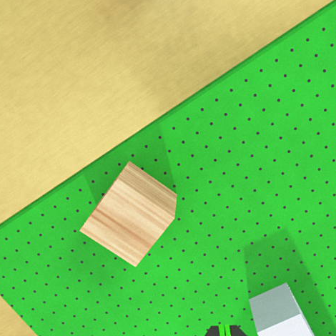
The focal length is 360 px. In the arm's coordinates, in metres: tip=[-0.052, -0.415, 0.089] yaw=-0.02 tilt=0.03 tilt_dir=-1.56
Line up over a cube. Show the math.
Cube: pixel (132, 214)
Going straight down, the gripper lands at: (208, 209)
Offset right in the image ≈ -0.048 m
Offset up in the image ≈ 0.015 m
Image right, in the arm's axes = (cos(yaw), sin(yaw)) = (cos(-0.02), sin(-0.02)) = (1.000, -0.020)
Image up, in the arm's axes = (-sin(yaw), cos(yaw)) = (0.020, 1.000)
Move = offset right × image right + offset up × image up = -0.048 × (1.000, -0.020) + 0.015 × (0.020, 1.000) = (-0.048, 0.016) m
Target = tip + move = (-0.052, -0.415) + (-0.048, 0.016) = (-0.100, -0.399) m
Length of the move = √((-0.048)² + 0.016²) = 0.051 m
Lined up before moving (within 0.02 m)? 0.051 ≥ 0.02, so no
